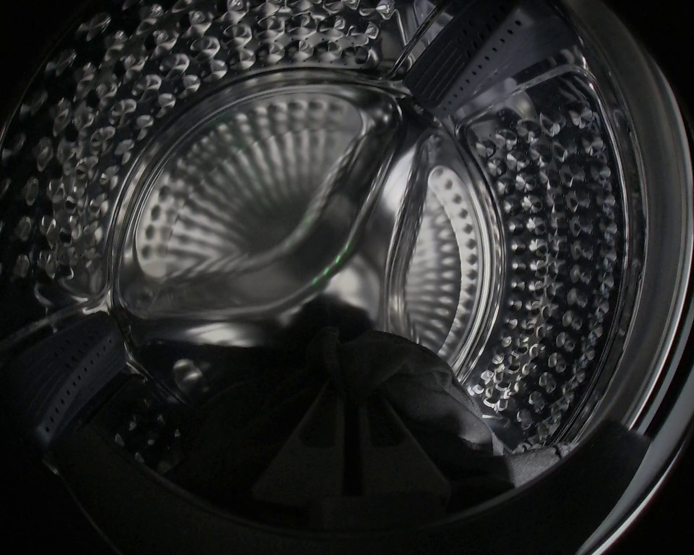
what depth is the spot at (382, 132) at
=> 6.4 in from the camera.
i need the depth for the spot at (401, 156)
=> Roughly 6.6 in.
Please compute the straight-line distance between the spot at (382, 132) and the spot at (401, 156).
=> Close to 1.3 in.
